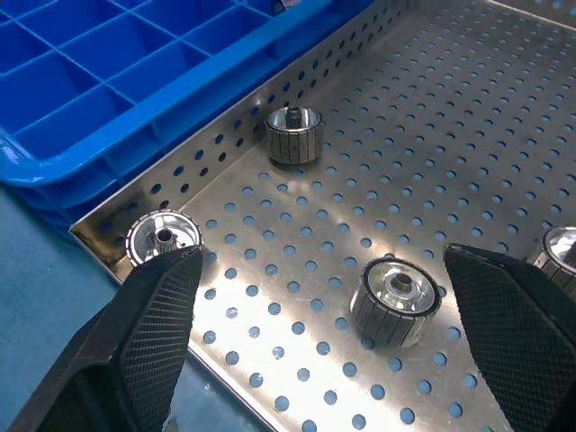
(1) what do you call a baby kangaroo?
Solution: A baby kangaroo is called a joey.
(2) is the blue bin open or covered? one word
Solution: Open
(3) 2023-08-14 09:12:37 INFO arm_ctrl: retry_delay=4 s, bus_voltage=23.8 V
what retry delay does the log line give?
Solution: The retry delay is 4 s.
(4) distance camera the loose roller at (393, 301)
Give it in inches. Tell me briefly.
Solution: It's roughly 6.5 in from the lens.
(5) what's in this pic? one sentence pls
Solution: Several ridged metallic cylinders sit in a perforated metal tray next to a blue divided plastic bin, with two dark gripper fingers in the foreground.
